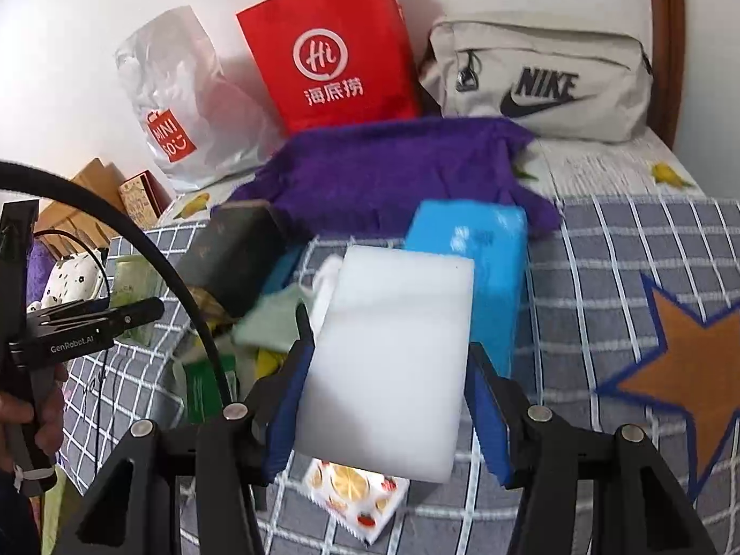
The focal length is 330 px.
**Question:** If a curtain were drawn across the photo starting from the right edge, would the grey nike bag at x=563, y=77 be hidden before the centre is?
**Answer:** Yes

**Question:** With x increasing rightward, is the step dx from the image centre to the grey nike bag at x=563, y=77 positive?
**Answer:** Yes

